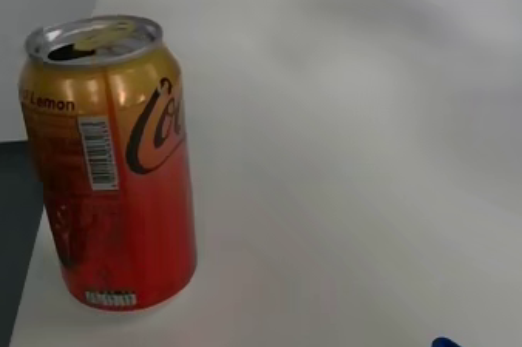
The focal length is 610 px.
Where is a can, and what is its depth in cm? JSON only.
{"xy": [104, 122], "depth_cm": 21.9}
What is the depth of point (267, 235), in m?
0.32
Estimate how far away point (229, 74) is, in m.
0.51
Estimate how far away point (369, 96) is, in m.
0.47
